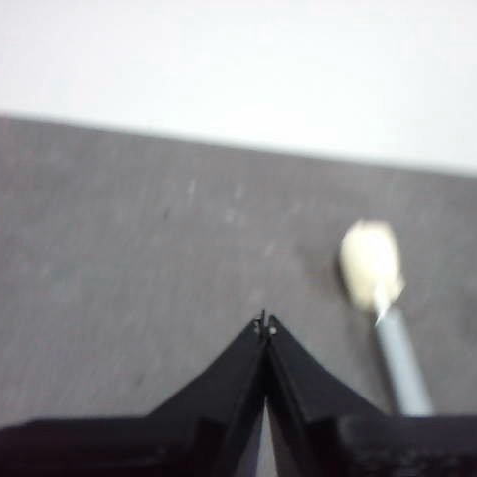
If the items were listed from top to bottom as they appear in the image, would the cup brush near (369, 253) come before the grey handle near (410, 395)?
[a] yes [b] no
[a]

Sweeping right in the camera image, does the gripper travel toward or away from the grey handle near (410, 395)?
[a] toward [b] away from
[a]

